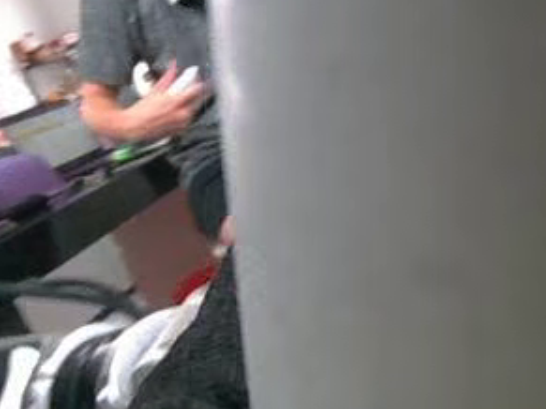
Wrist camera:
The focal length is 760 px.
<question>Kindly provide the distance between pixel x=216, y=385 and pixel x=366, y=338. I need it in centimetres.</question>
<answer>2.1 centimeters or so.</answer>
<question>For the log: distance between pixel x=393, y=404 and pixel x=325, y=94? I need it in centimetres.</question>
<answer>2.5 centimeters or so.</answer>
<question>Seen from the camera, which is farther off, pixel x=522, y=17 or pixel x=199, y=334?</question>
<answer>Pixel x=199, y=334 lies farther out.</answer>
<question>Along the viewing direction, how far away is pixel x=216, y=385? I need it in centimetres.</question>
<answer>The depth is 7.6 centimeters.</answer>
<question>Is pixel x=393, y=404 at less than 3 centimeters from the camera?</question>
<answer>no</answer>
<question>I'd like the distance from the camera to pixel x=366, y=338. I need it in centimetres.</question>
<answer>Close to 6.0 centimeters.</answer>
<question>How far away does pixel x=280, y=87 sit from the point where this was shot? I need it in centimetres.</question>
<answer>Roughly 6.0 centimeters.</answer>
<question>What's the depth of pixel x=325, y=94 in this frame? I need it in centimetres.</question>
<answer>Close to 5.7 centimeters.</answer>
